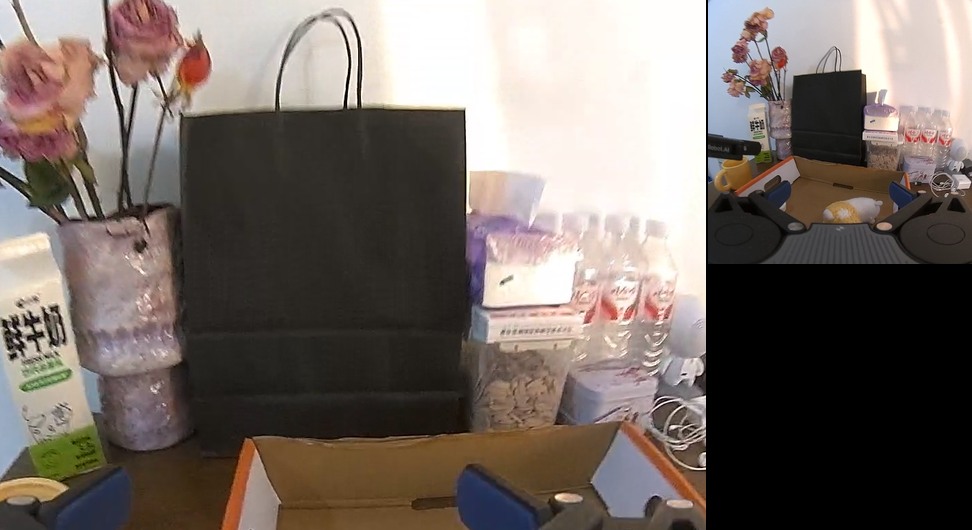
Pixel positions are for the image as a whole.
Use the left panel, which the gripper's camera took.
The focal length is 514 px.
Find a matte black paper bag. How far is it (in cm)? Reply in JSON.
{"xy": [323, 269], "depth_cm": 45.0}
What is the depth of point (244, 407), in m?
0.493
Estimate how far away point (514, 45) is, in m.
0.467
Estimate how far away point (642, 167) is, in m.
0.507
